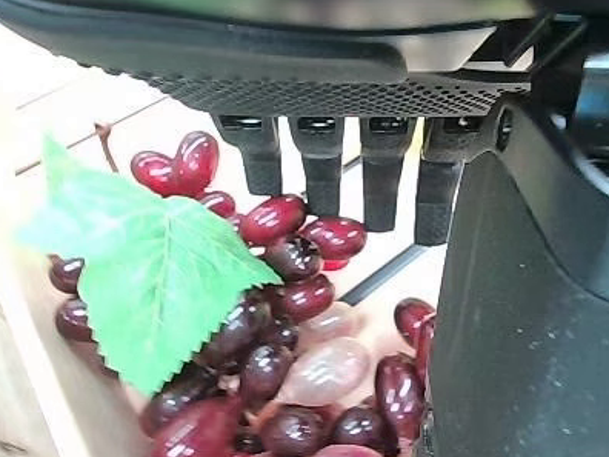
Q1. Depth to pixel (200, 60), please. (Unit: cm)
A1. 6.4 cm.

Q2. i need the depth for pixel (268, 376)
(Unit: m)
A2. 0.165 m.

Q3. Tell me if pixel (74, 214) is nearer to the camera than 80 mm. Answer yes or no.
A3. No.

